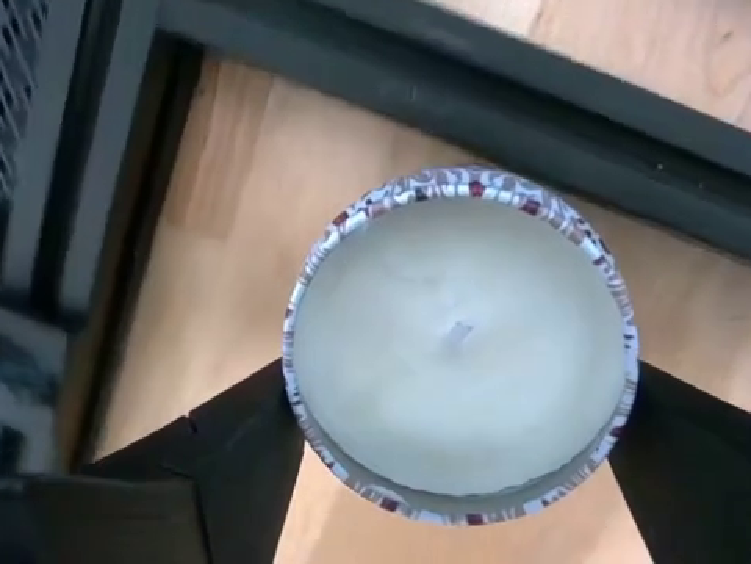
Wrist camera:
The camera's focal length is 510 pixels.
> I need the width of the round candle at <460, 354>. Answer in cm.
Around 5.5 centimeters
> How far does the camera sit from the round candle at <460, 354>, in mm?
Around 90 millimeters
